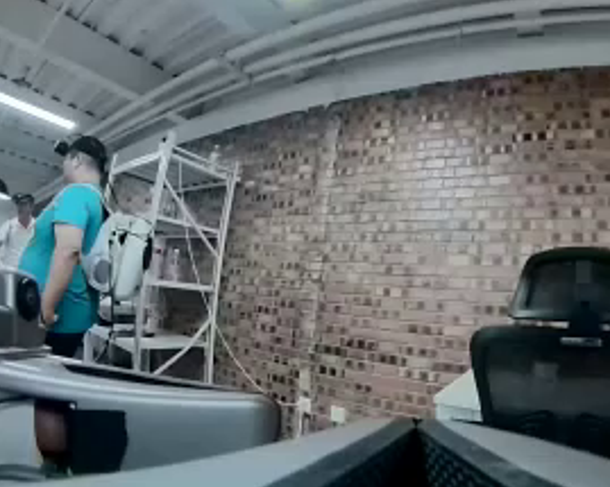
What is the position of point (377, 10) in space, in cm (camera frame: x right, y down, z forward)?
(30.2, -121.5, 156.5)

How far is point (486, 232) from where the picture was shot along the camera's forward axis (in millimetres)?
1471

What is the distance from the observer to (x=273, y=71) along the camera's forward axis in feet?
7.610

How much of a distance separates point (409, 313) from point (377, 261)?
338 mm

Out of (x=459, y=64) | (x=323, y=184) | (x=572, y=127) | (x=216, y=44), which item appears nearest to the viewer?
(x=572, y=127)

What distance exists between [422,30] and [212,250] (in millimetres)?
2002

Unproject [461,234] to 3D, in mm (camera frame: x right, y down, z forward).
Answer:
(754, -46, 1551)

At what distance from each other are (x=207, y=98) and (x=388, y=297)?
220.5cm

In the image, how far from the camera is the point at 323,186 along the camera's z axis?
2168mm

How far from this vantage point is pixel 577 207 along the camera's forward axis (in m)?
1.206

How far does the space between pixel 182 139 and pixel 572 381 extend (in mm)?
3638

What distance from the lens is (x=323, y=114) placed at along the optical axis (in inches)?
90.54

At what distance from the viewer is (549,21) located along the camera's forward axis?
121.6cm

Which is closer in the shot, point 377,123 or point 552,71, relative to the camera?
point 552,71

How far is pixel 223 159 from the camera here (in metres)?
2.923

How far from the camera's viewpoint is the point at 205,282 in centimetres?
270.5

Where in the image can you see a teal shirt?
[73,214]

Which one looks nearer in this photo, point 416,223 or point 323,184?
point 416,223
